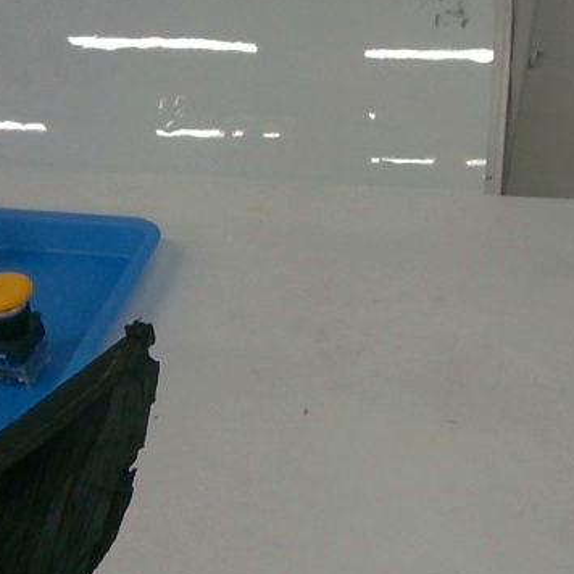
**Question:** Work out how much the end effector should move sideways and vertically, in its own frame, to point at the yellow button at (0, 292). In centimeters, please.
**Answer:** Move the gripper 24.5 cm to the left and 18.2 cm down.

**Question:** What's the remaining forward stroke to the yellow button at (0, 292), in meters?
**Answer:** That'd be 0.248 m.

